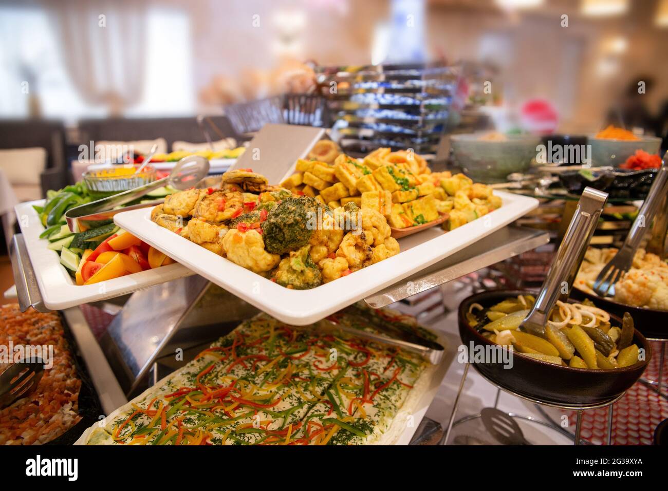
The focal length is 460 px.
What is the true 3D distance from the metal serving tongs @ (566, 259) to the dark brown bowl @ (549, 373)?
13.8 centimetres.
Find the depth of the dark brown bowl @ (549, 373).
54.6 centimetres.
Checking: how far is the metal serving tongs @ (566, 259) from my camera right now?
56.6 centimetres.
